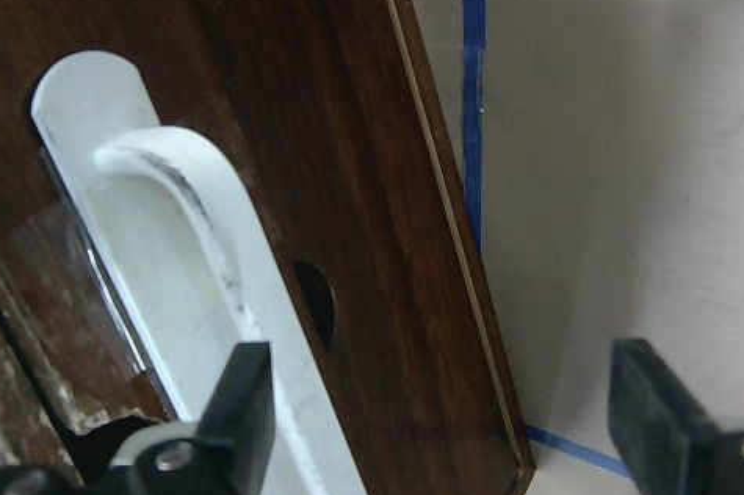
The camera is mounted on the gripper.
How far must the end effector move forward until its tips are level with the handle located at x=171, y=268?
Around 26 mm to go.
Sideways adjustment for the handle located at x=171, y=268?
That's 66 mm left.
